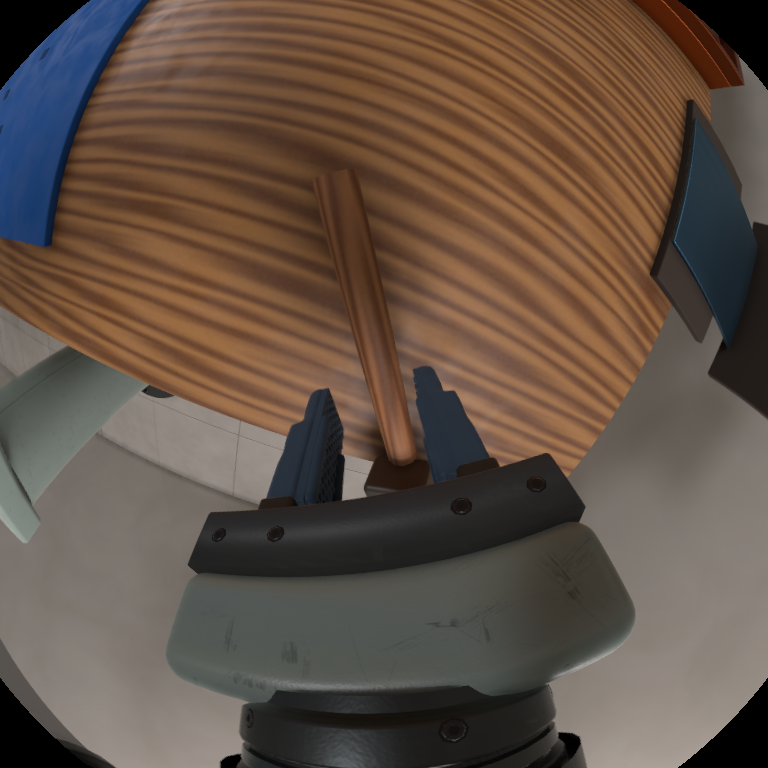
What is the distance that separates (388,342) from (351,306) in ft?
0.092

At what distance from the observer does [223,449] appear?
3.758 feet

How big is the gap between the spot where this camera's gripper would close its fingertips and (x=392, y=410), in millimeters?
26

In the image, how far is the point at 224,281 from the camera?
168 mm

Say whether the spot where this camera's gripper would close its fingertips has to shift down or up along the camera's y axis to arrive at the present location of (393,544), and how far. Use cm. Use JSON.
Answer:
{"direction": "down", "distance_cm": 2.3}

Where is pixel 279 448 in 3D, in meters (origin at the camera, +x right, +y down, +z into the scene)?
(-0.439, 0.271, 1.151)

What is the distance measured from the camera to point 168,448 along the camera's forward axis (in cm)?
113.7

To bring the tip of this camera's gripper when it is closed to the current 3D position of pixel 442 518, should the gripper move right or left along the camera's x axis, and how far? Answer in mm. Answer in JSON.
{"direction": "right", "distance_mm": 16}

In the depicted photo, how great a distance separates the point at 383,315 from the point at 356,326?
0.049ft

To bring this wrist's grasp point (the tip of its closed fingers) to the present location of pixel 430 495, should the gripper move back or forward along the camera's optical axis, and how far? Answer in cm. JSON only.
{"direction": "back", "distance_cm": 9.1}

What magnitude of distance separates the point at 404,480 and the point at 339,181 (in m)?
0.183

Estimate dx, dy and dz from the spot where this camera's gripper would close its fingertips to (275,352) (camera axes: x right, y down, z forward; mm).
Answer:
(-72, -31, 40)

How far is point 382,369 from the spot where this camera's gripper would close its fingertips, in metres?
0.018

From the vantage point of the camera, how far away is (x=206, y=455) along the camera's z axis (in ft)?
3.804

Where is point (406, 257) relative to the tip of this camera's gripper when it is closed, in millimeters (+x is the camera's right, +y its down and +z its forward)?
(18, -88, 17)

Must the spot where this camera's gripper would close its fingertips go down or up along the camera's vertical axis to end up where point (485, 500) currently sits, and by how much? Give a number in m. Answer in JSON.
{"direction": "down", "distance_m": 0.016}

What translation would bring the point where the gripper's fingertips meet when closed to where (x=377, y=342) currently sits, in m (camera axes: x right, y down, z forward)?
(0.001, -0.030, -0.003)

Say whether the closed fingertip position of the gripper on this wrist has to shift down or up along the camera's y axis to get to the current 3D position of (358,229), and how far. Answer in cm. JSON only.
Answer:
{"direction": "up", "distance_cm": 7.8}

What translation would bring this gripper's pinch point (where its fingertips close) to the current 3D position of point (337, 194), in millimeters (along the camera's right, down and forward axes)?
(-16, -91, -47)

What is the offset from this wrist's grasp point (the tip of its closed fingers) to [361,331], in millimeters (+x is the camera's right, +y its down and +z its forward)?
(-7, -36, -6)
